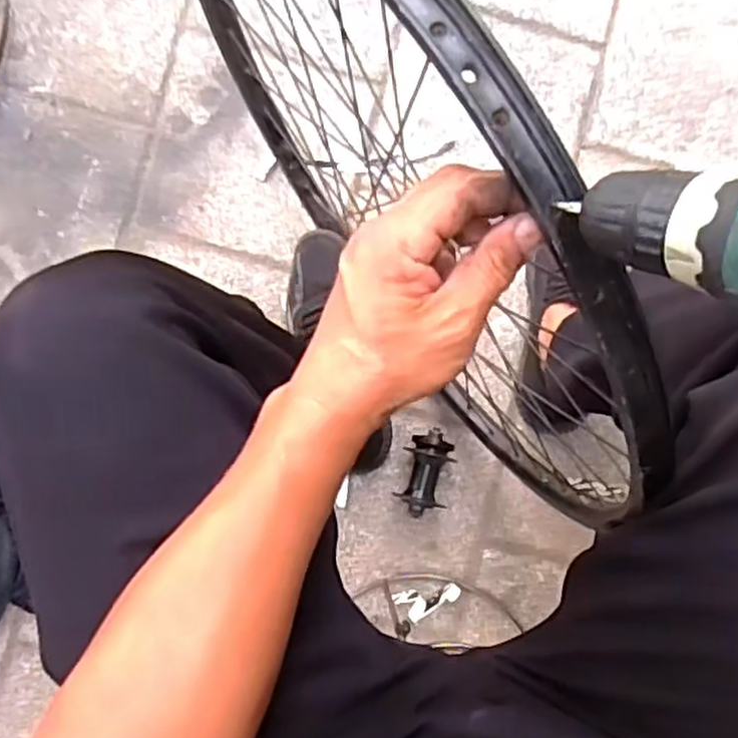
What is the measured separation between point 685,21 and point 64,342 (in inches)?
35.43

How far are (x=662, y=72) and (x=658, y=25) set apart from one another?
0.196 ft

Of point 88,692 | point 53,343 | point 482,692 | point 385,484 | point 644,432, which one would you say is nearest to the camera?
point 88,692

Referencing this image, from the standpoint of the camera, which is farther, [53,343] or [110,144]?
[110,144]

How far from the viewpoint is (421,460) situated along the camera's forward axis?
2.730 feet

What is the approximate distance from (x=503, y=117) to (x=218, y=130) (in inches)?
24.92

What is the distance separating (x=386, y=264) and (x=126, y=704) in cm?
22.1

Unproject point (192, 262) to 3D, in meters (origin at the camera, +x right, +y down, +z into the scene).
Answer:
(-0.207, -0.120, 0.889)

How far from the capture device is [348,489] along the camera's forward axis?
0.861 m

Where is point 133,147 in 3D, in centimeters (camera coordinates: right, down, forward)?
(-27.5, -25.4, 90.3)

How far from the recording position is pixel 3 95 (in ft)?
2.959

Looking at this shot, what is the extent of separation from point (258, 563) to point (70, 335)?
142 millimetres

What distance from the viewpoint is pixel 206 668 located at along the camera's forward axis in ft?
1.022

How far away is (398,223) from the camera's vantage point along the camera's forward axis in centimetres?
34.5

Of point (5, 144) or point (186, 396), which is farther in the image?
point (5, 144)

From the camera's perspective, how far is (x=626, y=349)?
1.244 ft

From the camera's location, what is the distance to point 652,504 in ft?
1.487

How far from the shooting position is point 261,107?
0.766m

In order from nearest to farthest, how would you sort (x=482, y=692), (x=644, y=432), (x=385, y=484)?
(x=644, y=432), (x=482, y=692), (x=385, y=484)

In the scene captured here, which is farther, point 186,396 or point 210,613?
point 186,396

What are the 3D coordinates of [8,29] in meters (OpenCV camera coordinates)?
(-0.417, -0.387, 0.912)

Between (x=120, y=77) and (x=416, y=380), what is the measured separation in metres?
0.722

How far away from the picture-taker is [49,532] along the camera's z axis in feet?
1.204
